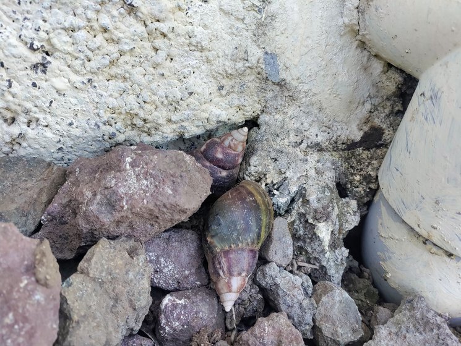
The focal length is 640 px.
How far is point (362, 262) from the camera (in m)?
0.397
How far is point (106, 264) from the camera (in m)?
0.304
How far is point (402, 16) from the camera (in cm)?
32.6
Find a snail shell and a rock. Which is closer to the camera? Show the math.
Snail shell: pixel (237, 237), depth ≈ 34.9 cm
Rock: pixel (123, 198), depth ≈ 31.7 cm
Compare the depths: 31.7 < 34.9
Answer: rock
